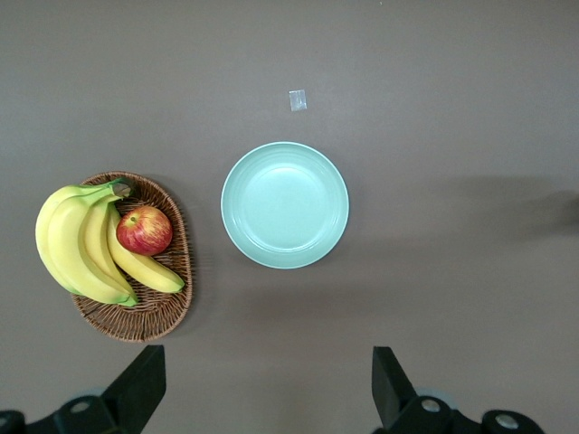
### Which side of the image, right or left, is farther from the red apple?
right

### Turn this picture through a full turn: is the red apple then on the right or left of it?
left

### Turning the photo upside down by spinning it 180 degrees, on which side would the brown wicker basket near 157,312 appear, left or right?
right

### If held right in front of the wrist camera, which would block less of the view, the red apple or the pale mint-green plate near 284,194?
the red apple

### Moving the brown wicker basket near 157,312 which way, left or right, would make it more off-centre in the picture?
left

